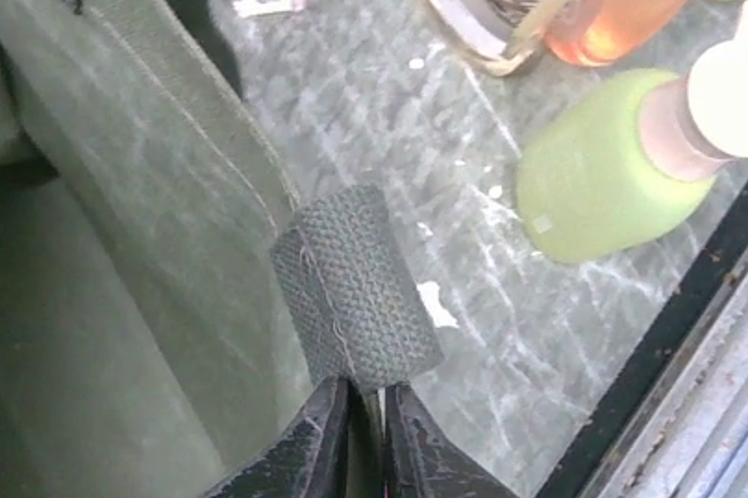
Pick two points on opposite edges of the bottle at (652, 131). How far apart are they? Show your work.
Real span ~ 7.3 cm
Opposite edges: (621, 75), (695, 207)
Span in the image = sqrt((695 - 621)**2 + (207 - 75)**2) = 151 px
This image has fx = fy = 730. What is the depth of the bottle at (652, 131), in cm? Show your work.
Depth = focal length * real span / span in the image = 730 * 7.3 / 151 = 35.3 cm
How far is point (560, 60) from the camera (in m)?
0.47
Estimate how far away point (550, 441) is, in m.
0.45
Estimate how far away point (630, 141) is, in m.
0.33
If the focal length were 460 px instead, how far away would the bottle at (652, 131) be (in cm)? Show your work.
Depth = focal length * real span / span in the image = 460 * 7.3 / 151 = 22.2 cm
